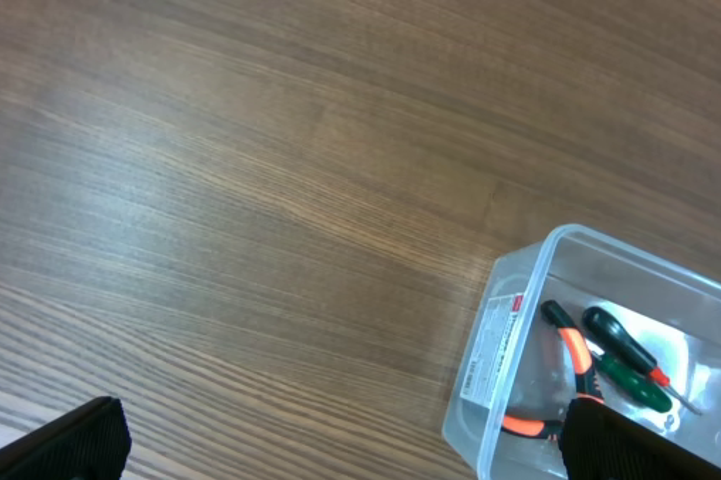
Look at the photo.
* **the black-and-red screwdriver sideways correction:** right 22.0 centimetres
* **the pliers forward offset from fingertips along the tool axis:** 19.6 centimetres
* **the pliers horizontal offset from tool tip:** right 14.3 centimetres
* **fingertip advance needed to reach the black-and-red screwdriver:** 24.6 centimetres
